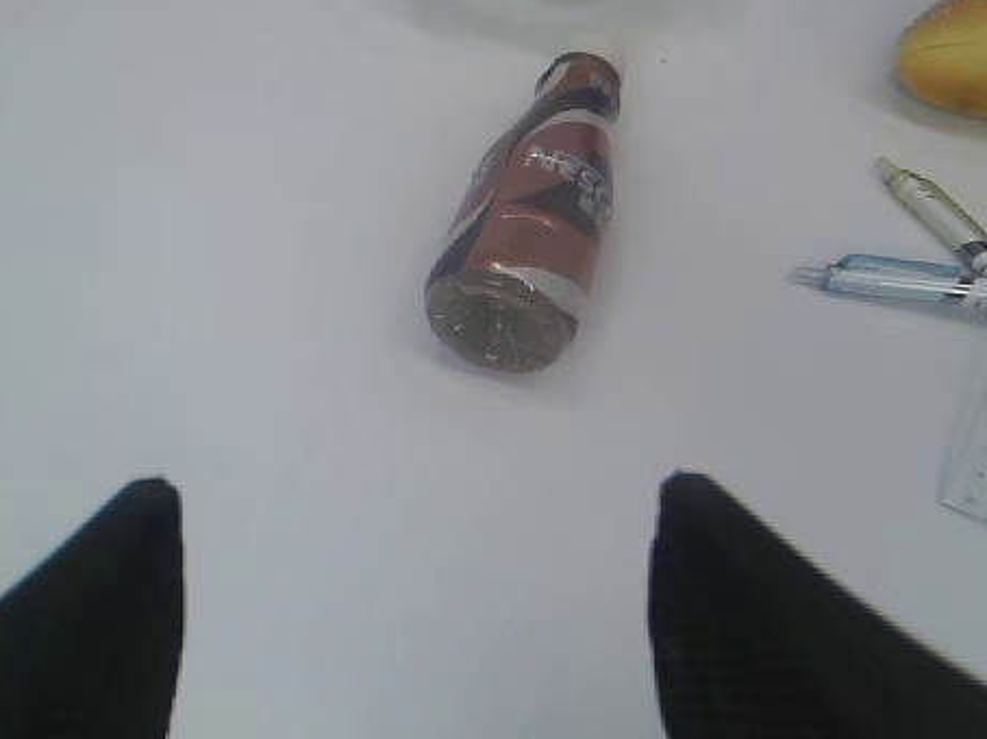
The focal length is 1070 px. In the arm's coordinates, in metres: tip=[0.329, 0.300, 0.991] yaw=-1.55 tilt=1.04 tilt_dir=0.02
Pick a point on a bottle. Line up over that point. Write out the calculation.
Bottle: at (514, 272)
Spot straight below the gripper: below the picture
Error right in the picture ≈ 0.037 m
Error up in the picture ≈ 0.179 m
Picture right, in the arm's axes = (cos(yaw), sin(yaw)) = (cos(-1.55), sin(-1.55)) = (0.021, -1.000)
Picture up, in the arm's axes = (-sin(yaw), cos(yaw)) = (1.000, 0.021)
Move = error right × picture right + error up × picture up = 0.037 × (0.021, -1.000) + 0.179 × (1.000, 0.021) = (0.180, -0.033) m
Target = tip + move = (0.329, 0.300) + (0.180, -0.033) = (0.509, 0.267) m
Distance to move = √(0.180² + (-0.033)²) = 0.183 m
Already lined up (within 0.02 m)? 0.183 ≥ 0.02, so no
